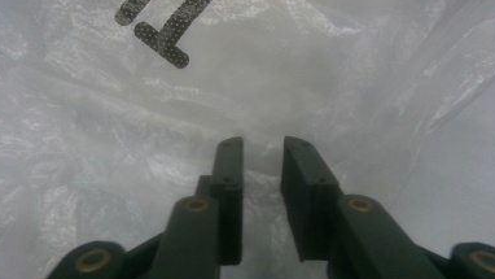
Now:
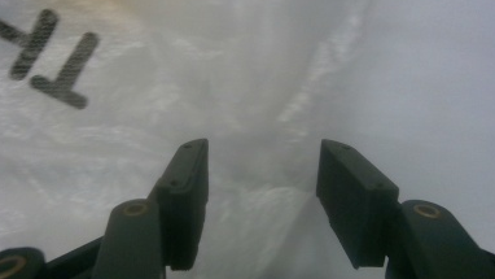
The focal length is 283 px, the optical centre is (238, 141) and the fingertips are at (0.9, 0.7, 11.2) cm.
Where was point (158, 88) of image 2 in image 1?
[264, 57]
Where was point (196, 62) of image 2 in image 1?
[321, 37]
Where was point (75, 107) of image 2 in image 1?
[175, 64]
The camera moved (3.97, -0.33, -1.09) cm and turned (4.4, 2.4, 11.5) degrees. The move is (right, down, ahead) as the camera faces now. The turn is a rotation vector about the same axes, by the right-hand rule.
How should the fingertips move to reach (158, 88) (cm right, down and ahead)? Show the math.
Match in image 1: (264, 57)
Lens distortion: small
Corrected for the turn = (264, 57) rotated by (-4.4, -2.4, -11.5) degrees = (237, 78)
Disparity in x = 237 - 158 = 79 px
Pixels from centre = 237 - 238 = -1 px
Depth = (focal length · move right - pixels from centre · move ahead) / disparity = (283 · 3.97 - (-1) · (-1.09)) / 79 = (1123.51 - 1.09) / 79 = 1122.42 / 79 = 14.2 cm
Right of the camera = (x - centre x) · depth / focal length = (158 - 238) · 14.2 / 283 = -4.0 cm
Down from the camera = (y - centre y) · depth / focal length = (88 - 141) · 14.2 / 283 = -2.7 cm
Offset = (right, down, depth) - fingertips = (-4.0, -2.7, 14.2) - (0.9, 0.7, 11.2) = (-4.9, -3.4, 3.0) cm
Between the fingers? no
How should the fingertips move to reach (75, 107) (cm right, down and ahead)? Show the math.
Match in image 1: (175, 64)
Lens distortion: small
Corrected for the turn = (175, 64) rotated by (-4.4, -2.4, -11.5) degrees = (152, 101)
Disparity in x = 152 - 75 = 77 px
Pixels from centre = 152 - 238 = -86 px
Depth = (focal length · move right - pixels from centre · move ahead) / disparity = (283 · 3.97 - (-86) · (-1.09)) / 77 = (1123.51 - 93.74) / 77 = 1029.77 / 77 = 13.4 cm
Right of the camera = (x - centre x) · depth / focal length = (75 - 238) · 13.4 / 283 = -7.7 cm
Down from the camera = (y - centre y) · depth / focal length = (107 - 141) · 13.4 / 283 = -1.6 cm
Offset = (right, down, depth) - fingertips = (-7.7, -1.6, 13.4) - (0.9, 0.7, 11.2) = (-8.6, -2.3, 2.2) cm
Between the fingers? no
